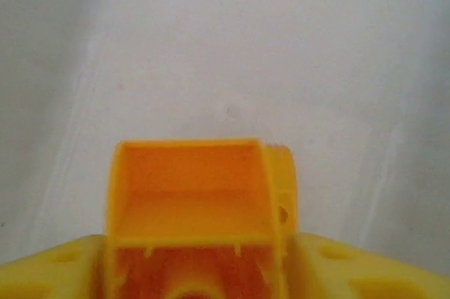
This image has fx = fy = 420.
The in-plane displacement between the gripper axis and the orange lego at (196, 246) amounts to 0.1 centimeters to the left and 1.2 centimeters up.
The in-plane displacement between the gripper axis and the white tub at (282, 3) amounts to 3.6 centimeters to the right and 3.1 centimeters up.
